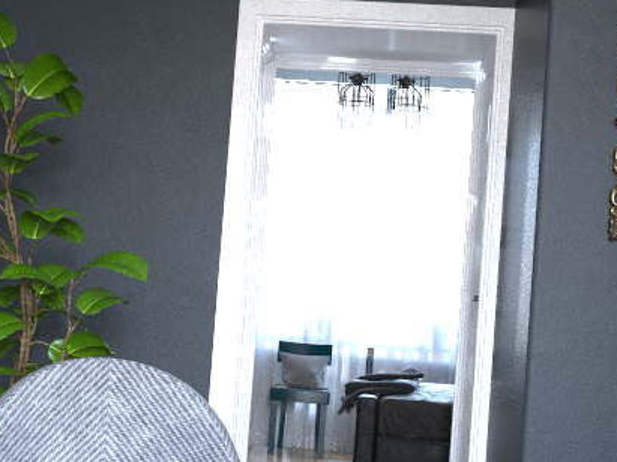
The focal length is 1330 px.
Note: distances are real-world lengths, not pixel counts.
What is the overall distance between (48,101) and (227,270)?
3.50 ft

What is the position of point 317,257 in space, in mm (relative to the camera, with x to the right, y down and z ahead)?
(62, 199, 10092)

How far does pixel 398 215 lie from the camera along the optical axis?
33.1 feet

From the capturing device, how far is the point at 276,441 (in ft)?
32.9

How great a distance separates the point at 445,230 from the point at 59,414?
25.6 feet

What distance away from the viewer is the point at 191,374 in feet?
18.2

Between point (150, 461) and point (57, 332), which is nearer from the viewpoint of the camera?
point (150, 461)

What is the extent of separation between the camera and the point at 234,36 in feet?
18.5

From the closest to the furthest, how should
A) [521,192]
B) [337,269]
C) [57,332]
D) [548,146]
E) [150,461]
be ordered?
[150,461], [548,146], [521,192], [57,332], [337,269]

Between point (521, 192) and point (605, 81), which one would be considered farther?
point (521, 192)

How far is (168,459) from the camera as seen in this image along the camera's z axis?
7.97ft

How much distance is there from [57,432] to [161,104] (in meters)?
3.36

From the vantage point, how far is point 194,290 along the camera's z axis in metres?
5.57

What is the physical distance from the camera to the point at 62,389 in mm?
2421

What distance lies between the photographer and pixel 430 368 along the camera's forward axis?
10.0 meters

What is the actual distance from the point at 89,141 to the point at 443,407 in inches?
107

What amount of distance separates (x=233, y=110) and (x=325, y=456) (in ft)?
14.8

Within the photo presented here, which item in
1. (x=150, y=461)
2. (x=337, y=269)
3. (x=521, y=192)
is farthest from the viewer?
(x=337, y=269)

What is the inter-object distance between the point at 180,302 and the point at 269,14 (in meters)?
1.27

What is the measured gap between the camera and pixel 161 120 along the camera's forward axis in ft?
18.5

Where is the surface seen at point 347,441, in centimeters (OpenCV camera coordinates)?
(29, 157, 997)

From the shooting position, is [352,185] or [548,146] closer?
[548,146]

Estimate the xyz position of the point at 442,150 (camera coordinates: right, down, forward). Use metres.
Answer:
(1.00, -0.60, 10.16)
